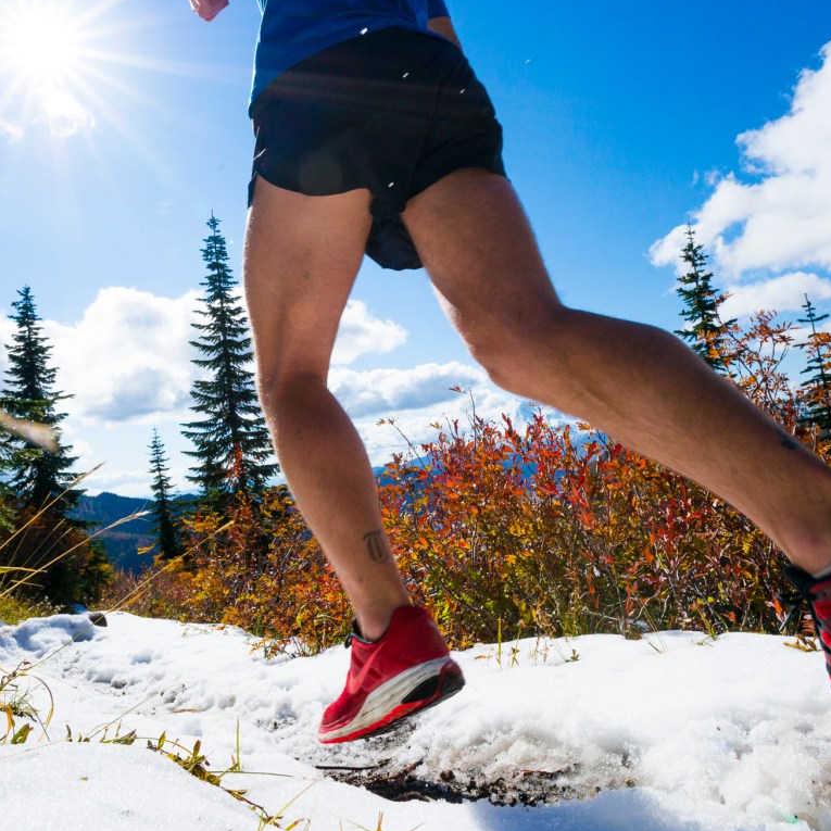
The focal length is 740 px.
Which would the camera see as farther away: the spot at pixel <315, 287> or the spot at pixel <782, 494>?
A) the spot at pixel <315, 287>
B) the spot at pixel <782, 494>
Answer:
A) the spot at pixel <315, 287>
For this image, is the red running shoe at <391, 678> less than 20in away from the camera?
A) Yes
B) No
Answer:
B) No
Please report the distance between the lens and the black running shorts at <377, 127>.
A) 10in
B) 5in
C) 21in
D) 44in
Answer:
D) 44in
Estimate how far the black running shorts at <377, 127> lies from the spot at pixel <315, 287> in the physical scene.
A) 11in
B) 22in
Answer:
A) 11in
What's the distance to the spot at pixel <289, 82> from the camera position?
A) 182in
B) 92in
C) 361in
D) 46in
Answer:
D) 46in
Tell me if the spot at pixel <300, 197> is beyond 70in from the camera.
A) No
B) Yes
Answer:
A) No
